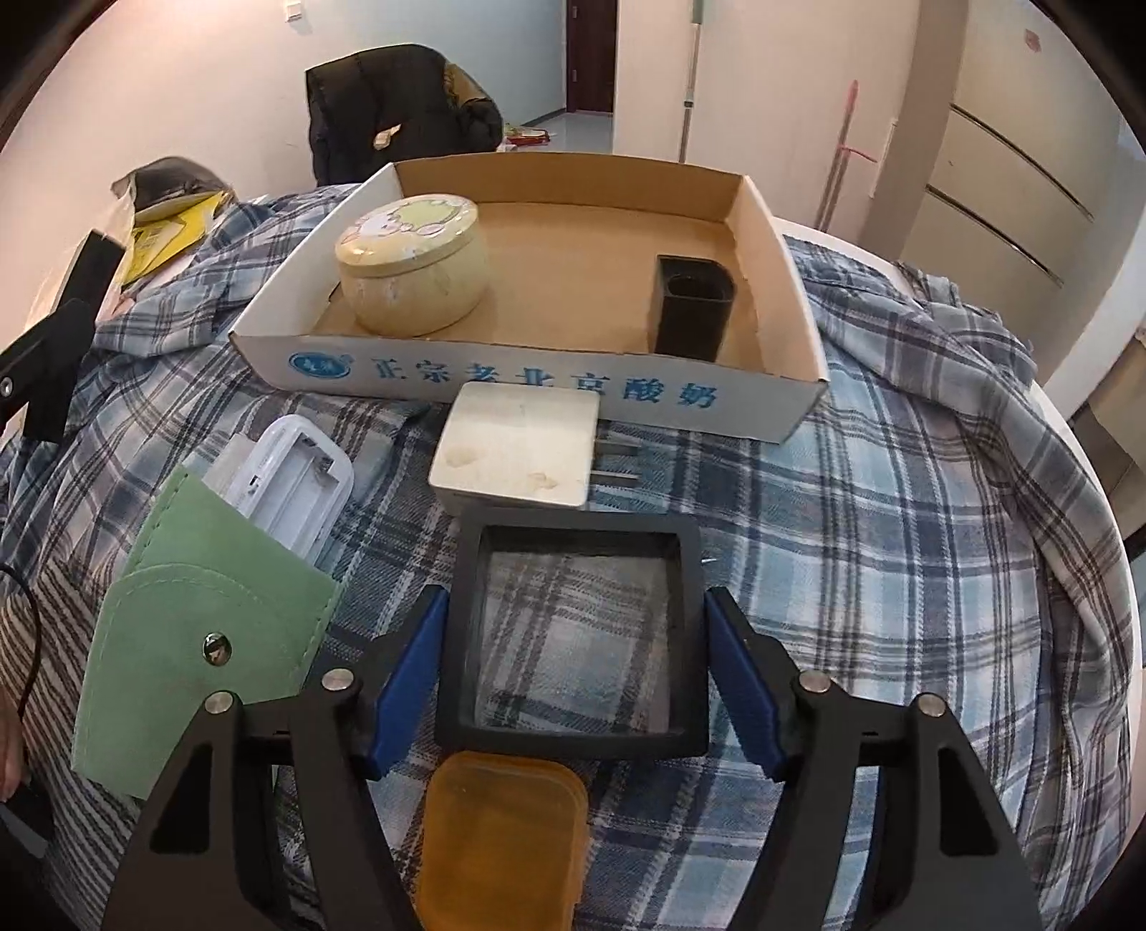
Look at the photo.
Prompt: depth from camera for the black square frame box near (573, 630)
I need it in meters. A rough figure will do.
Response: 0.12 m

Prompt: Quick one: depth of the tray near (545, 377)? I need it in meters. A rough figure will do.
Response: 0.14 m

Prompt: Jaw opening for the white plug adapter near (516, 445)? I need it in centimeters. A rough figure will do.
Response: 5 cm

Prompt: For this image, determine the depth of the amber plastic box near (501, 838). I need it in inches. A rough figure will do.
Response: 4 in

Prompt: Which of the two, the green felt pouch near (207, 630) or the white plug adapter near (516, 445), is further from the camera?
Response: The white plug adapter

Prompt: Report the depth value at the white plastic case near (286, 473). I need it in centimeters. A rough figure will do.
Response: 12 cm

